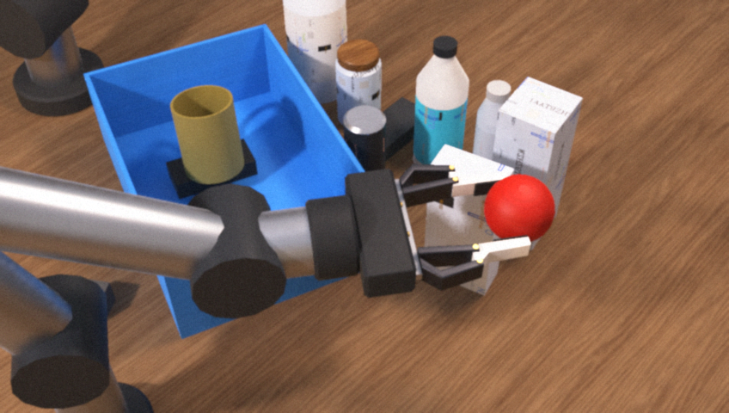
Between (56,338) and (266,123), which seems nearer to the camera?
(56,338)

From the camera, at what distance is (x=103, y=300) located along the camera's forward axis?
0.804 meters

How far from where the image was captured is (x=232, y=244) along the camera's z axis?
730mm

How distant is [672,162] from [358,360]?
0.541 meters

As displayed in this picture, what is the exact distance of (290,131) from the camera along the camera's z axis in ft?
4.090

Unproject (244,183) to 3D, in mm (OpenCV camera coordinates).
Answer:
(-163, -31, 1175)

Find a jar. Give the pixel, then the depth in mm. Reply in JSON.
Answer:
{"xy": [358, 76], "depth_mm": 1172}

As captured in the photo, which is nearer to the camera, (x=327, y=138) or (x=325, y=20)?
(x=327, y=138)

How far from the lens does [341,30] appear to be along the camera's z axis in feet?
4.006

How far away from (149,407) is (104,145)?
465 mm

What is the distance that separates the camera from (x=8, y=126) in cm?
126.4

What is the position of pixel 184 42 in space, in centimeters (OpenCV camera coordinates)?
(-29.2, -26.6, 140.0)

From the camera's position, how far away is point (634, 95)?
1.297m

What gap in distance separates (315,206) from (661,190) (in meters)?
0.596

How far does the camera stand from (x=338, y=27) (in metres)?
1.211

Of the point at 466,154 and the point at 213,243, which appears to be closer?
the point at 213,243

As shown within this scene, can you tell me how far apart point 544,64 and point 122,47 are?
2.214 feet

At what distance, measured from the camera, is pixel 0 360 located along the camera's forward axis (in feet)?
3.242
